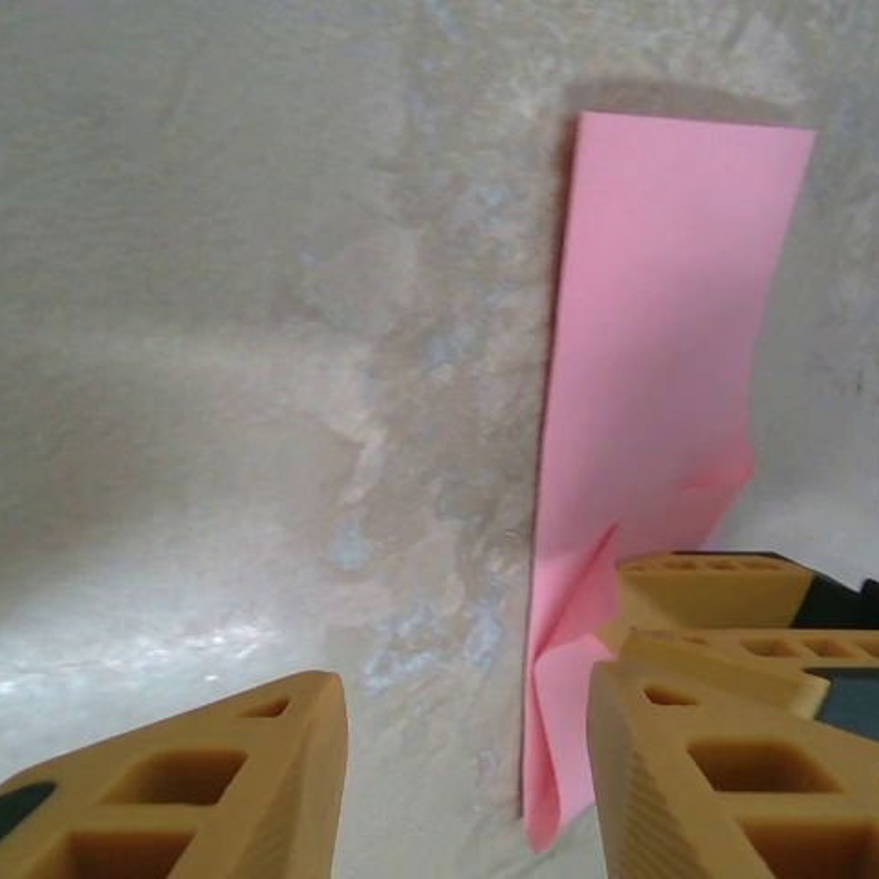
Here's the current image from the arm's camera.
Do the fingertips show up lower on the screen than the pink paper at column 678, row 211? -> yes
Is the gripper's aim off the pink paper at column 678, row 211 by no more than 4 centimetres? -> no
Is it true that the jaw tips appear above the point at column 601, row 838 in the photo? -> yes
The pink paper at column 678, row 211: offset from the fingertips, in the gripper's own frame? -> right 5.1 centimetres / up 4.6 centimetres / forward 10.5 centimetres
